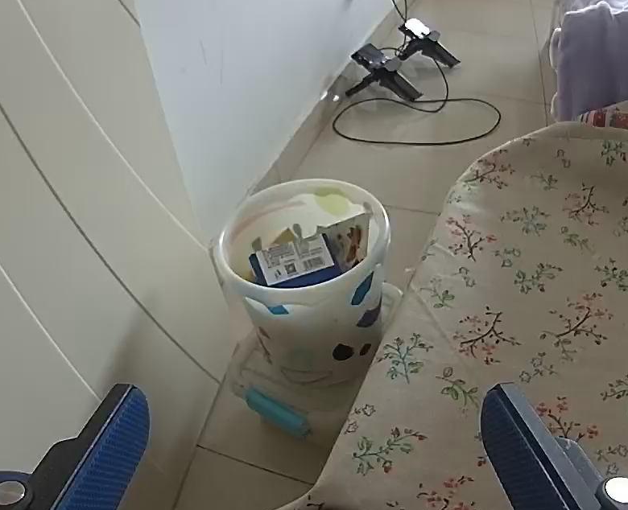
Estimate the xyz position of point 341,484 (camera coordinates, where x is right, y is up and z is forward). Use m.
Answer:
(0.020, -0.165, 0.327)

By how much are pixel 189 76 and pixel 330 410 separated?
21.70 inches

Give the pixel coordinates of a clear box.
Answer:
[285,408]

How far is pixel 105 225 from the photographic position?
1.508 ft

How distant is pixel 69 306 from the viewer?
1.363ft

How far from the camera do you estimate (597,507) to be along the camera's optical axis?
0.067 meters

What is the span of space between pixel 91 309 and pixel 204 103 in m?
0.471

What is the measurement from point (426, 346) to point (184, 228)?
1.160 ft

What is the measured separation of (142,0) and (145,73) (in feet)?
0.666

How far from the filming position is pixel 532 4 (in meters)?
2.149

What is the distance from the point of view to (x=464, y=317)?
0.423 metres

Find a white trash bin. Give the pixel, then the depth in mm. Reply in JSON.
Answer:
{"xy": [305, 291], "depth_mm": 475}

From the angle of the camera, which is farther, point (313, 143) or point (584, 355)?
point (313, 143)

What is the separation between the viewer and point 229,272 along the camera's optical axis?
20.13 inches

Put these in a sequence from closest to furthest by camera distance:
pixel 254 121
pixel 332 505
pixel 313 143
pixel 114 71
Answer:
pixel 332 505, pixel 114 71, pixel 254 121, pixel 313 143

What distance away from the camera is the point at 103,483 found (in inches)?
3.38

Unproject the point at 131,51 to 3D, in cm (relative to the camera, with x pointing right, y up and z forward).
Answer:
(-19.0, 21.2, 45.9)

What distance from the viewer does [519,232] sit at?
49.1 centimetres

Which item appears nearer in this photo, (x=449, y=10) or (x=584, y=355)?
(x=584, y=355)
